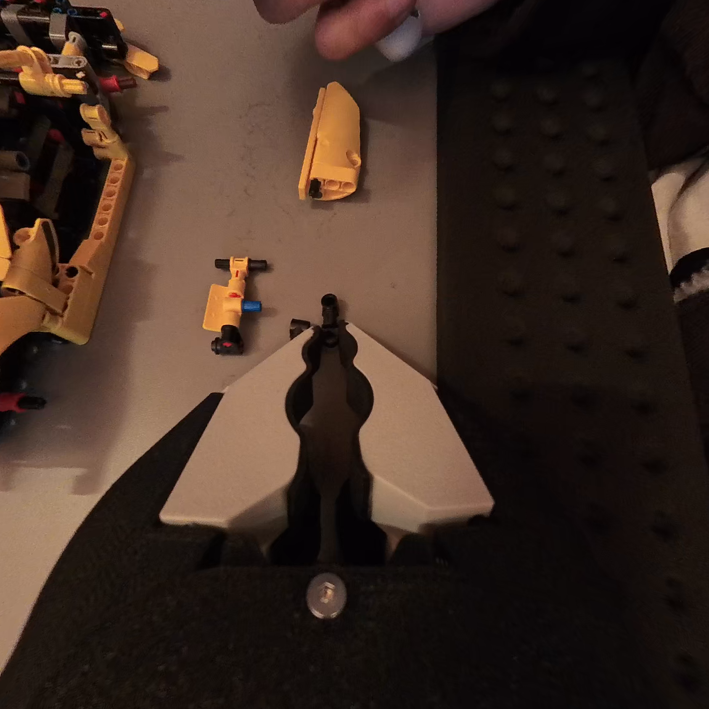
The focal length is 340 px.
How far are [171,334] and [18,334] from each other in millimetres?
51

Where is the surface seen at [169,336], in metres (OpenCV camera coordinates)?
(-0.085, -0.008, 0.150)

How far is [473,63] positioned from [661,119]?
0.344 ft

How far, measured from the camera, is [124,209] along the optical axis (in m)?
0.17

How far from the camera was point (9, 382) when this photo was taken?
0.13 m

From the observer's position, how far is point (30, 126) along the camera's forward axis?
0.494 feet

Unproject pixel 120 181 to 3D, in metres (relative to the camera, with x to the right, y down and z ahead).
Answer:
(-0.116, -0.085, 0.161)

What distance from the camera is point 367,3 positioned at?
0.14m

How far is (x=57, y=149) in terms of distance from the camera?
0.16 m

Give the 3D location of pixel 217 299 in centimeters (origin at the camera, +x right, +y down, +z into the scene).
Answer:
(-6.2, -2.4, 14.8)

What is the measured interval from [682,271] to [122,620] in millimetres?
234

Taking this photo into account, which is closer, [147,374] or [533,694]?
[533,694]

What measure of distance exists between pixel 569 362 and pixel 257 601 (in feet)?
0.45

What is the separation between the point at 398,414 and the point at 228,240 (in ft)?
0.42

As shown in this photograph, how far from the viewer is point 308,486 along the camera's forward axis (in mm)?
132

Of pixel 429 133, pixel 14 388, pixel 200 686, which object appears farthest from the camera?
pixel 429 133

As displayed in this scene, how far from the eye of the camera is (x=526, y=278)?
14.8 centimetres

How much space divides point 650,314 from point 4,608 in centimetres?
27.5

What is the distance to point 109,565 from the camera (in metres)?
0.05

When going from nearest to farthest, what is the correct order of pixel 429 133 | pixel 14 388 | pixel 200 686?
pixel 200 686 < pixel 14 388 < pixel 429 133

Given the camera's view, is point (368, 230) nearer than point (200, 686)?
No

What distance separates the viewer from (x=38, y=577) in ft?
0.39
